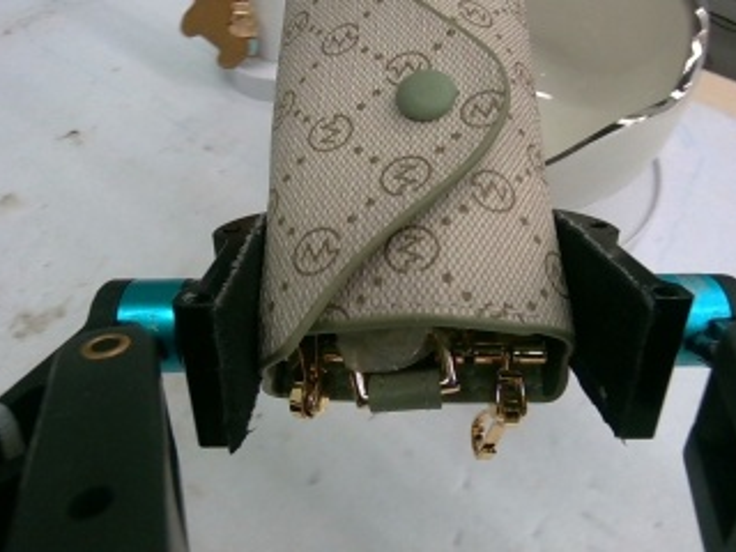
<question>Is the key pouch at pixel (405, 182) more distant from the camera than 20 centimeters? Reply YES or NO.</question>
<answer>NO</answer>
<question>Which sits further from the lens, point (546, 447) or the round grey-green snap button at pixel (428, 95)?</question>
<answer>point (546, 447)</answer>
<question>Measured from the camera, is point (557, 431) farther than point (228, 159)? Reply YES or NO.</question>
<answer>NO</answer>
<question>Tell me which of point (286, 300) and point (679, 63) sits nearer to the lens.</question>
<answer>point (286, 300)</answer>
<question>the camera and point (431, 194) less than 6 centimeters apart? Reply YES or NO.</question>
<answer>NO</answer>
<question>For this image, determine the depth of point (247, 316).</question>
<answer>8.6 centimeters</answer>
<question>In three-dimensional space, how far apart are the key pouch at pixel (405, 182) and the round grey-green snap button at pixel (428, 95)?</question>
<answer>1.8 centimeters</answer>
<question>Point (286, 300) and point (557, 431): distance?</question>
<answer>15.0 centimeters</answer>
